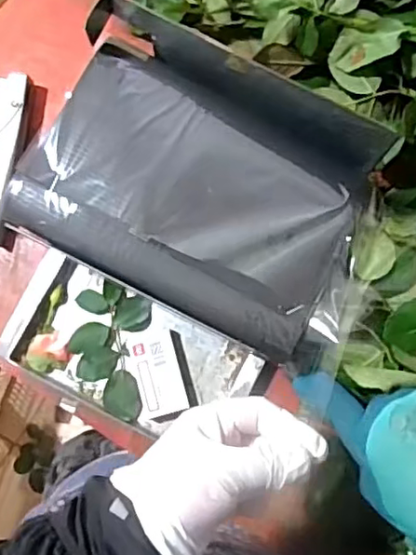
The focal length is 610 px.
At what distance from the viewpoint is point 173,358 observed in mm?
517

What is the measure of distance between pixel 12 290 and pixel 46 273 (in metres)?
0.04

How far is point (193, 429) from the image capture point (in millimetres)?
348

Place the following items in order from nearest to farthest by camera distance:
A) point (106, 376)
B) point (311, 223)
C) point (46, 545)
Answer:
point (46, 545), point (311, 223), point (106, 376)

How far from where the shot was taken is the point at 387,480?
1.110ft

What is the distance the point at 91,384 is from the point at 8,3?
36.5 cm

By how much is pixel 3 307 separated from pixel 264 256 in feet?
0.91

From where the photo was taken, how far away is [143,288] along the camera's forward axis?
1.309ft

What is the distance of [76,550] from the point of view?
29.4cm

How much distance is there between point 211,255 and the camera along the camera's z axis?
0.39 meters

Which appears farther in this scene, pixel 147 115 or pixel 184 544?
pixel 147 115

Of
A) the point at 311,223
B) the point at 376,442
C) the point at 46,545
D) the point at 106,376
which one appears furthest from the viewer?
the point at 106,376

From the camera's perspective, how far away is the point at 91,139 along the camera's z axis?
0.41 m

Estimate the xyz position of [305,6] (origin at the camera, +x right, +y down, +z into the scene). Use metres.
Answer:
(0.077, -0.214, 0.477)

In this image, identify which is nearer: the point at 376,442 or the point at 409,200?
the point at 376,442

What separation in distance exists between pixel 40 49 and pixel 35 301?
241 mm

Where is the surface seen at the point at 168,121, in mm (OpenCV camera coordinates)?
(-26, -105, 408)

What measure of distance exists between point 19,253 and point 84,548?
0.32 meters

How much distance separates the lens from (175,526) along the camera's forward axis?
0.30 meters

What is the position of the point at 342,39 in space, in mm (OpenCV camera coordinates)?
(110, -196, 497)

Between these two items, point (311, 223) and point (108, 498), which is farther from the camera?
point (311, 223)

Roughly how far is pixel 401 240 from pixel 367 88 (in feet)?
0.53

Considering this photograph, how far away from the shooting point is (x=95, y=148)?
40.8cm
